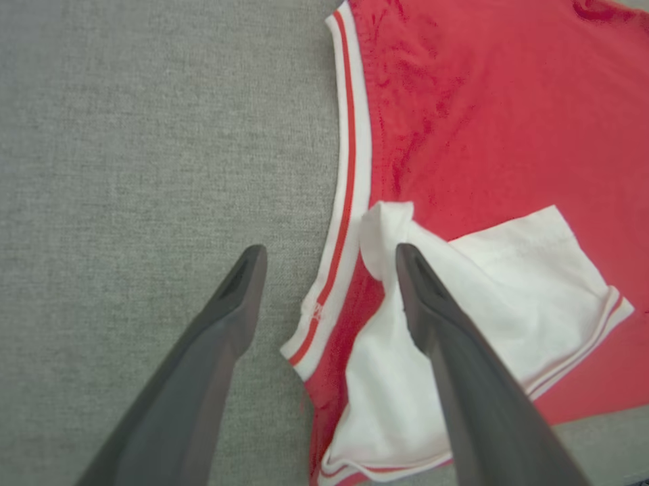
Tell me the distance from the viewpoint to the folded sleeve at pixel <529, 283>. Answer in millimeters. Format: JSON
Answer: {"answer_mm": 148}
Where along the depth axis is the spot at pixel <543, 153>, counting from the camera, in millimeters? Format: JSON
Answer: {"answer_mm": 179}
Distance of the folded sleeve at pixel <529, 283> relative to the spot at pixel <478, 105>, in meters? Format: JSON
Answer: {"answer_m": 0.097}
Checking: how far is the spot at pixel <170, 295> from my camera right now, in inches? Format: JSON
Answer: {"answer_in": 5.2}
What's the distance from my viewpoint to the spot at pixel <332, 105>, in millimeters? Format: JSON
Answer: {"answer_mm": 160}
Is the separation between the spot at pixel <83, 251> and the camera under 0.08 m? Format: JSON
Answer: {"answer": false}
